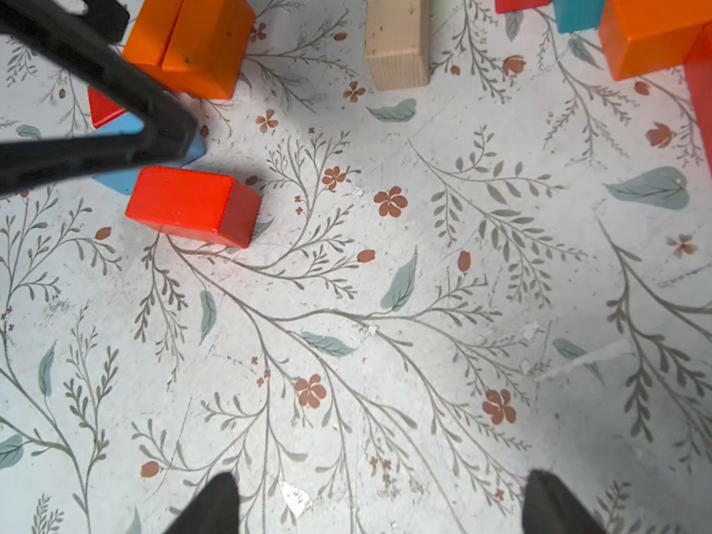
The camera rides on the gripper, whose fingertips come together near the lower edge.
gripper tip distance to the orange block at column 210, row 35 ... 9.9 in
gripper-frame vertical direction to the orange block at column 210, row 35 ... up
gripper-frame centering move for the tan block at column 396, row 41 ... 0.1 in to the right and 2.7 in up
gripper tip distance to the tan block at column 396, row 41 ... 7.7 in
